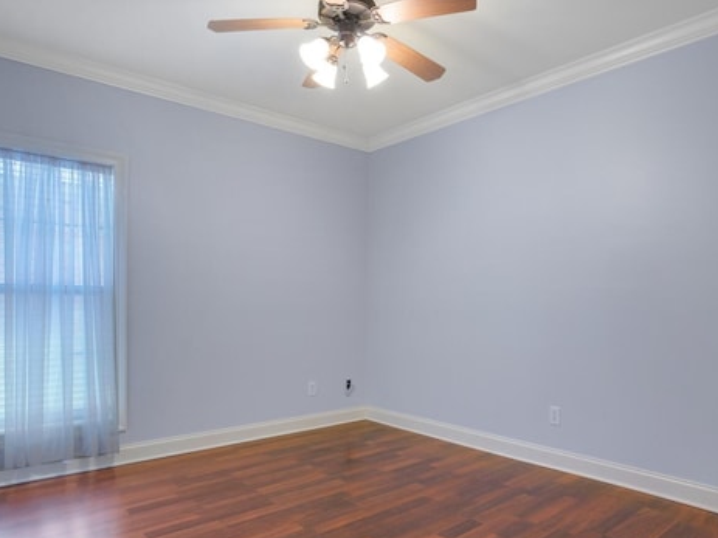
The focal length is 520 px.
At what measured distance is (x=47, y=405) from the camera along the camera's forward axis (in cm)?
326

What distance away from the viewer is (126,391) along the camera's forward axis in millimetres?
3608

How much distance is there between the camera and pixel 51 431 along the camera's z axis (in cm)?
326

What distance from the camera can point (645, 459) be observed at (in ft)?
9.53

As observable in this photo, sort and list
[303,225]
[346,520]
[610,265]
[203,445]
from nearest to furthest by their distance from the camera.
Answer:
[346,520]
[610,265]
[203,445]
[303,225]

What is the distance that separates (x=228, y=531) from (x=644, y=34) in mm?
3518

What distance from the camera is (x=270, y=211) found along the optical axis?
14.4 ft

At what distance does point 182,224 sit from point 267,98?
116cm

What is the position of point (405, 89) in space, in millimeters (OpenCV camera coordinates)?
(345, -1302, 3805)

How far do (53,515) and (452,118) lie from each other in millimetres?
3749

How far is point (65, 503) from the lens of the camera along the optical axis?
288 centimetres

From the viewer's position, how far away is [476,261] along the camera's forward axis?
13.1 ft

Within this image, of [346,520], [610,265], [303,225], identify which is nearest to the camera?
[346,520]

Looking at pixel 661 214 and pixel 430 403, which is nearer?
pixel 661 214

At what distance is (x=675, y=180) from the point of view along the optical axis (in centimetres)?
289

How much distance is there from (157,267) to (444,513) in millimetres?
2565

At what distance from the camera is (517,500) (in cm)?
283

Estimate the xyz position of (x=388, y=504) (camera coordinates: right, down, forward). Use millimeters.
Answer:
(165, 1307, 2793)

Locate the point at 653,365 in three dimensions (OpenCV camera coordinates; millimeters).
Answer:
(1730, 565, 2907)

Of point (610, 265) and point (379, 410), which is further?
point (379, 410)

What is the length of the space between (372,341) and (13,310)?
2805 millimetres

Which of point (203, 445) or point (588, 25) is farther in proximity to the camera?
point (203, 445)

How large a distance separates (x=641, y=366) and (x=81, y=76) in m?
3.98
